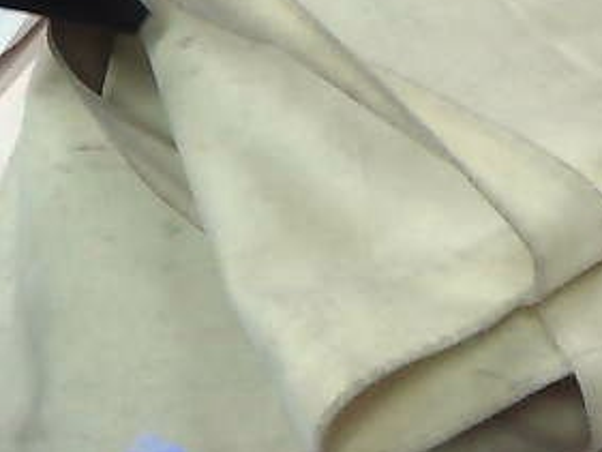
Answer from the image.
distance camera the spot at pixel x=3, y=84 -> 23.3 inches
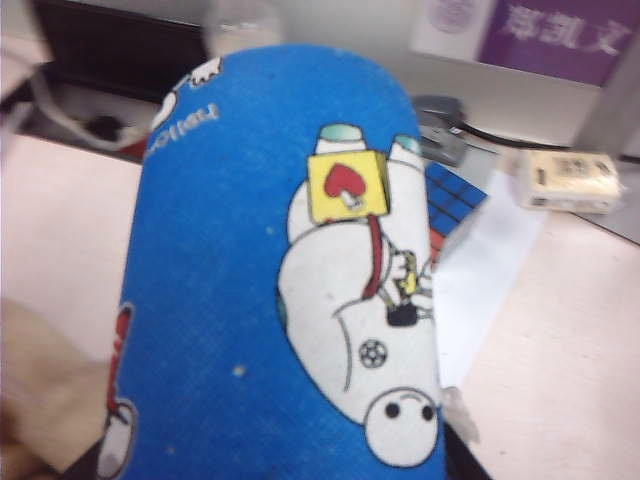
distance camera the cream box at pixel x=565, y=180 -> 16.7 inches
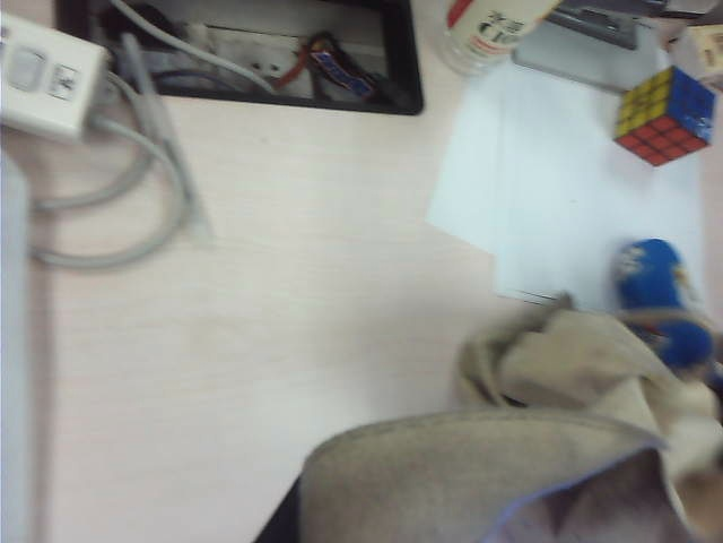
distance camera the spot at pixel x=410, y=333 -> 15.5 inches
